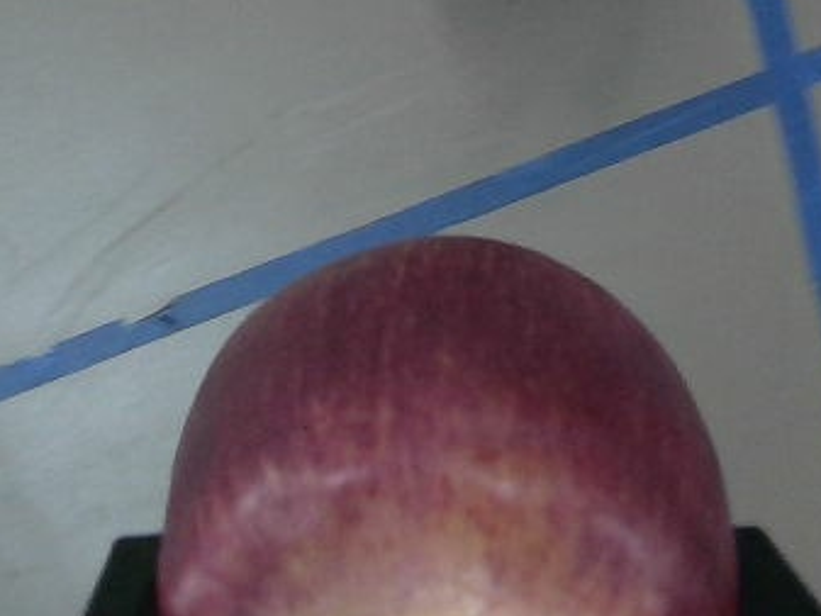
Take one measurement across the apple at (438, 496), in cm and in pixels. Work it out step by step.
Physical span ≈ 6.6 cm
Opposite edges: (169, 496), (724, 496)
Span in the image = 724 - 169 = 555 px
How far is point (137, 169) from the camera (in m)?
0.300
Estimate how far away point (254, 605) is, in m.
0.122
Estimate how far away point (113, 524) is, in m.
0.334
